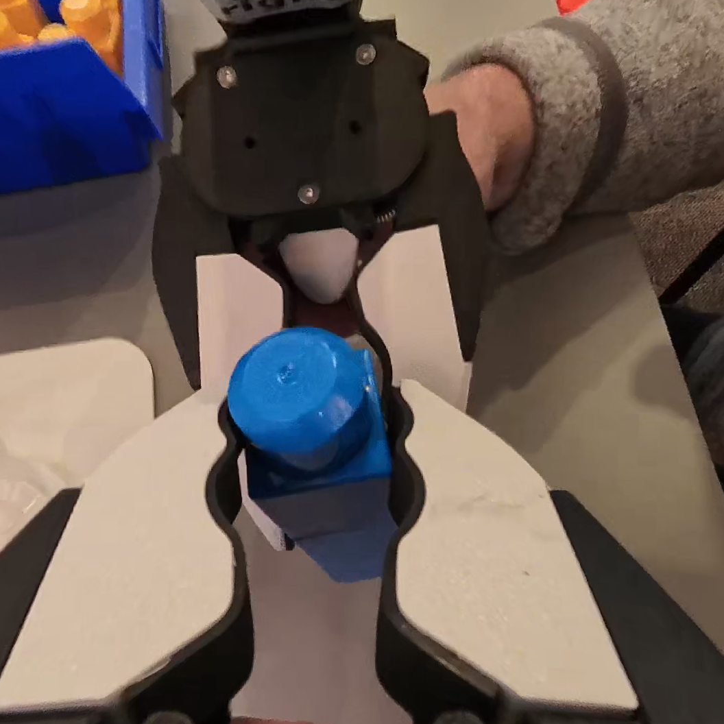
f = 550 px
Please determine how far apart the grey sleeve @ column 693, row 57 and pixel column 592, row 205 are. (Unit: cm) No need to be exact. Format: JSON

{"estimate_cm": 7}

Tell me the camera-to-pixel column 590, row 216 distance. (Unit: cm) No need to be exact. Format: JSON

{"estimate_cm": 36}

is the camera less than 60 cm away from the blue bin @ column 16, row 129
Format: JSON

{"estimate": true}

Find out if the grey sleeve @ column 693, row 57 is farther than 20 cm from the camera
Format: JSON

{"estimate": true}

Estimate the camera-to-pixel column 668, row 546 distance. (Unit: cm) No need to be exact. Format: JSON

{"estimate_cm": 28}

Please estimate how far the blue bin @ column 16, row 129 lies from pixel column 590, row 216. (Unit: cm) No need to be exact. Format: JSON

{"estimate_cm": 35}

